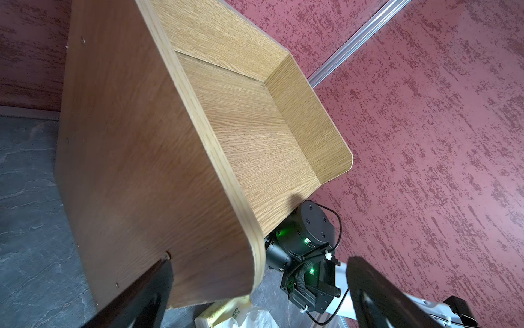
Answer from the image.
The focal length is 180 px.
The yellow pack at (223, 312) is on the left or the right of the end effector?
Left.
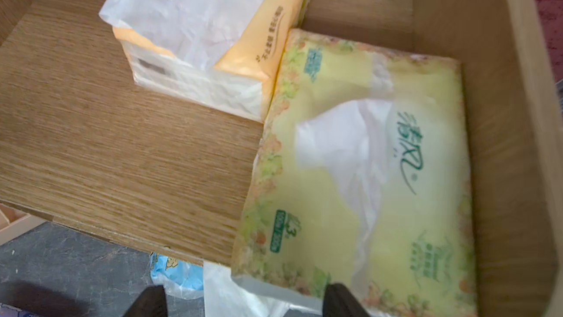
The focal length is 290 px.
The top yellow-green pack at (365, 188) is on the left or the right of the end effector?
Right.
